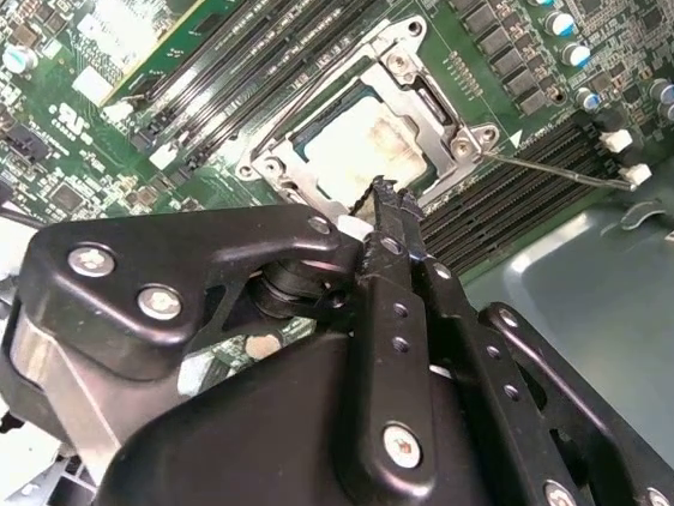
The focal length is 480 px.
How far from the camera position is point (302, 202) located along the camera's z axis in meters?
0.217

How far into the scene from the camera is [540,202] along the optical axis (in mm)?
221

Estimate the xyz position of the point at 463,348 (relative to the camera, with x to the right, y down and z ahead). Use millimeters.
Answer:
(25, 19, 93)

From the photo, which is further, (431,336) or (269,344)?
(269,344)

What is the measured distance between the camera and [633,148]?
0.191 metres

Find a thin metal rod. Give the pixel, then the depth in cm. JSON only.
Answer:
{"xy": [553, 170], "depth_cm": 21.0}

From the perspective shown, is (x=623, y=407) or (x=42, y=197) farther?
(x=42, y=197)

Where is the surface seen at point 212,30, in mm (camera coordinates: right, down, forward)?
(-47, -84, 177)

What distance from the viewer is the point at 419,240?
0.138m

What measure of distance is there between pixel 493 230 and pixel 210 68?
14.7 centimetres

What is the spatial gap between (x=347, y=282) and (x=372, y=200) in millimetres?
50

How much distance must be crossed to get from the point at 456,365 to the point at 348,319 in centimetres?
2.3

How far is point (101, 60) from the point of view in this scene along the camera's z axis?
0.191 metres

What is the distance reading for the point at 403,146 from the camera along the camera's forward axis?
0.202m

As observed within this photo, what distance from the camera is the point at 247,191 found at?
0.726 feet

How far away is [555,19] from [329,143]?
99 millimetres

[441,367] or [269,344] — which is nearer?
[441,367]

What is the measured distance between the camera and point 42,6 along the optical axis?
179 mm
